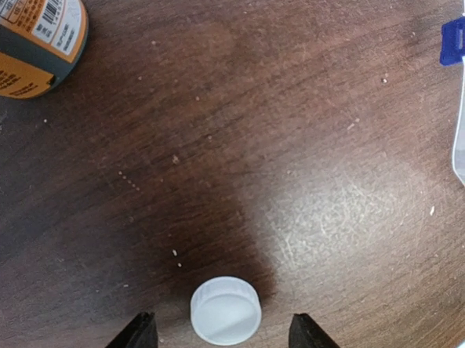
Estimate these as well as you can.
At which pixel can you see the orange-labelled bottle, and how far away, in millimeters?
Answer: (22, 38), 53 millimetres
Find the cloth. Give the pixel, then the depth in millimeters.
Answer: The camera can't see the cloth from here.
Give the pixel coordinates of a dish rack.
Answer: I don't see a dish rack.
